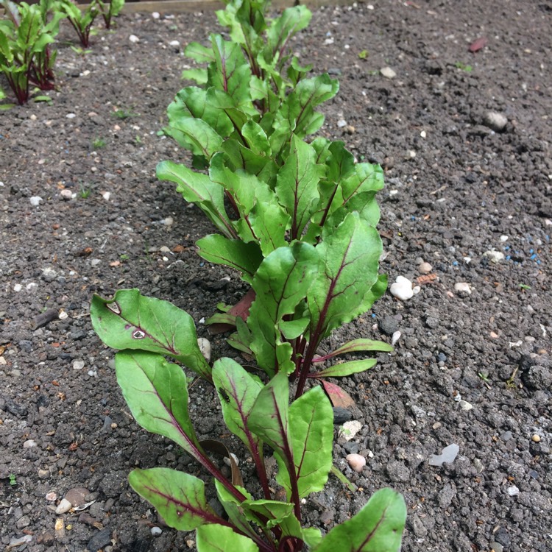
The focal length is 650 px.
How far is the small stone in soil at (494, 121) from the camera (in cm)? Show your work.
Edge pixels: (483, 121), (508, 121)
Physical size ≈ 3.1 cm
Size in the image = 508 − 483 = 25 px
Depth = focal length × physical size ÷ size in the image = 650 × 3.1 ÷ 25 = 80.6 cm
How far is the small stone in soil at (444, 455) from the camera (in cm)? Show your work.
Edge pixels: (429, 464), (459, 447)
Physical size ≈ 2.6 cm
Size in the image = √((459 − 429)² + (464 − 447)²) = 34 px
Depth = focal length × physical size ÷ size in the image = 650 × 2.6 ÷ 34 = 49.7 cm
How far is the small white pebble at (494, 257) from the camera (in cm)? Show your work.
Edge pixels: (485, 252), (503, 259)
Physical size ≈ 2.0 cm
Size in the image = √((503 − 485)² + (259 − 252)²) = 19 px
Depth = focal length × physical size ÷ size in the image = 650 × 2.0 ÷ 19 = 68.4 cm
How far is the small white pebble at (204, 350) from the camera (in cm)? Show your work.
Edge pixels: (200, 337), (209, 360)
Physical size ≈ 2.1 cm
Size in the image = √((209 − 200)² + (360 − 337)²) = 25 px
Depth = focal length × physical size ÷ size in the image = 650 × 2.1 ÷ 25 = 54.6 cm
